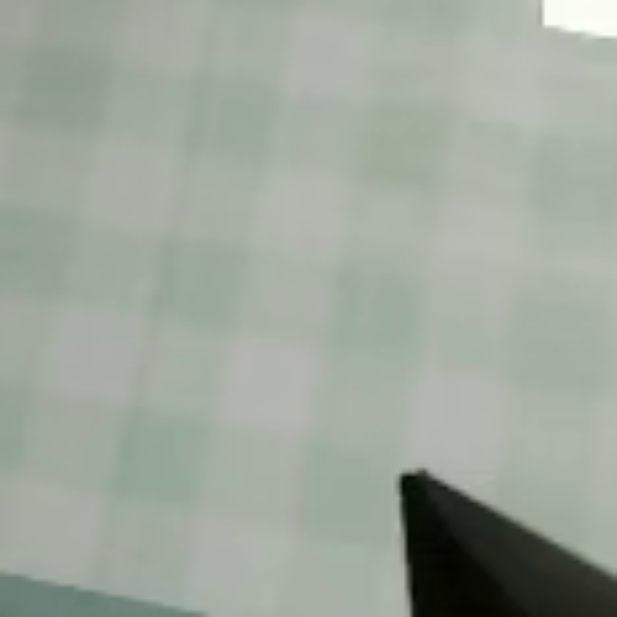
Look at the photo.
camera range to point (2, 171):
54 cm
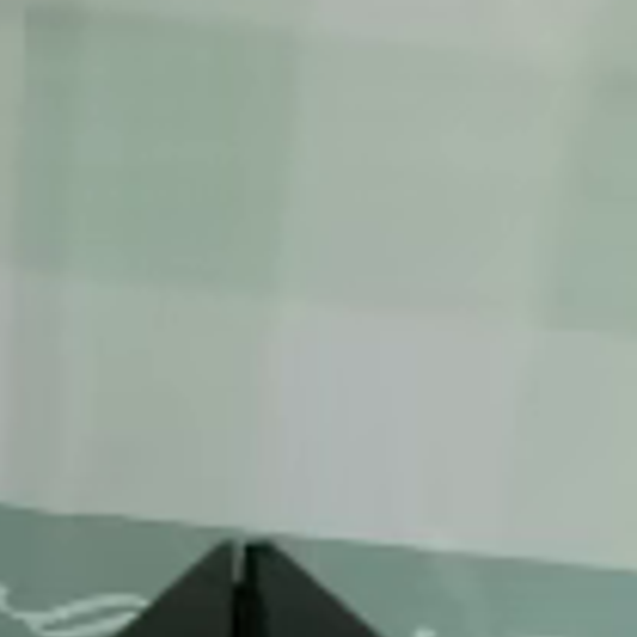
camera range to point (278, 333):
23 cm
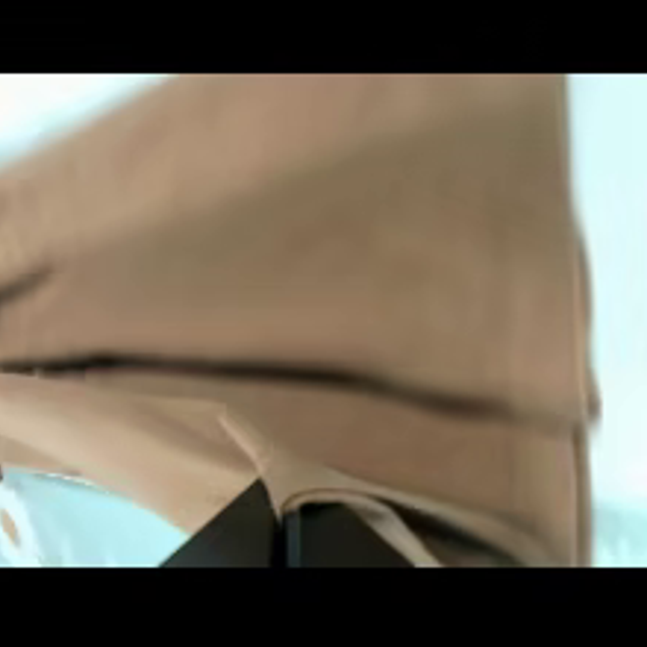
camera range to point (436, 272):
24 cm
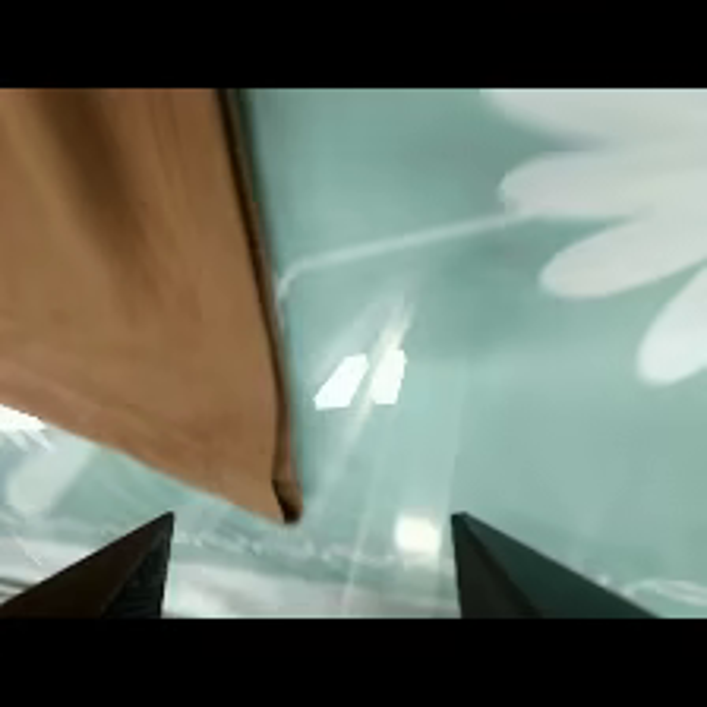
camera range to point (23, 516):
43 cm
